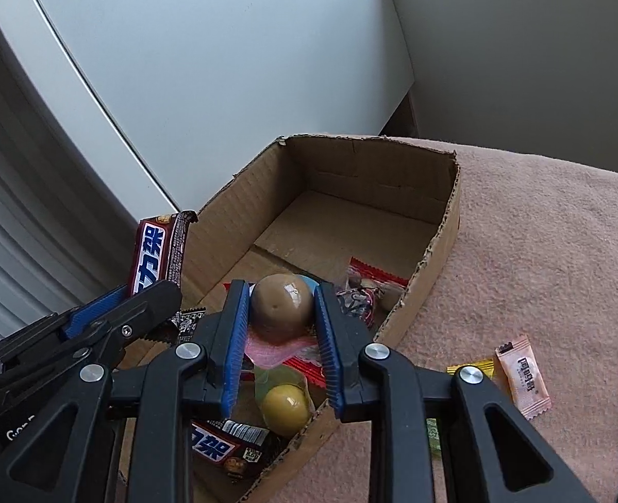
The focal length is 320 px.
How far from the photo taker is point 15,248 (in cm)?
25.7

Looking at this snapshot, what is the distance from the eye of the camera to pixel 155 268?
0.15 meters

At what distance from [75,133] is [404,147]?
0.25 m

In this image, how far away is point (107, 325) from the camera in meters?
0.11

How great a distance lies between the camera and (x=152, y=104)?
0.24 meters

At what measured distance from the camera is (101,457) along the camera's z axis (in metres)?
0.05

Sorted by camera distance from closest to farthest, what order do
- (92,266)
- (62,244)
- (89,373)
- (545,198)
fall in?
(89,373), (545,198), (62,244), (92,266)

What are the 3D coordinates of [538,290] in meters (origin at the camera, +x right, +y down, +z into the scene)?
(0.147, 0.030, 0.164)

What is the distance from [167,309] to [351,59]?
471mm

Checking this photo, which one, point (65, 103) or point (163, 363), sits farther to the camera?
point (65, 103)

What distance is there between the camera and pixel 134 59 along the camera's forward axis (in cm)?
20.7

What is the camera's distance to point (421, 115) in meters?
0.71

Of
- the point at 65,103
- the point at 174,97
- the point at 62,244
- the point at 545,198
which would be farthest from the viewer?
the point at 62,244

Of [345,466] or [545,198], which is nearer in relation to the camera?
[345,466]

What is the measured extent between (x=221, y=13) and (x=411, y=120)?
0.60 m

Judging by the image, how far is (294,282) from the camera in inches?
4.61

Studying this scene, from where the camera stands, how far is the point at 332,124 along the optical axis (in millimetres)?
445

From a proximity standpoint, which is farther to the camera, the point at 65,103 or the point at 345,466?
the point at 65,103

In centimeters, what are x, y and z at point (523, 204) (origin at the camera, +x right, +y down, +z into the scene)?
(16.8, -3.0, 20.5)

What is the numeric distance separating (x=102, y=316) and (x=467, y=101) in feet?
2.50

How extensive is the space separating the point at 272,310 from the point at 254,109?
288 mm

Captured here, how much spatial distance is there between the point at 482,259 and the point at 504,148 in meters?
0.61

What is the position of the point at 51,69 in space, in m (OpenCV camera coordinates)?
(-0.193, -0.131, 0.150)
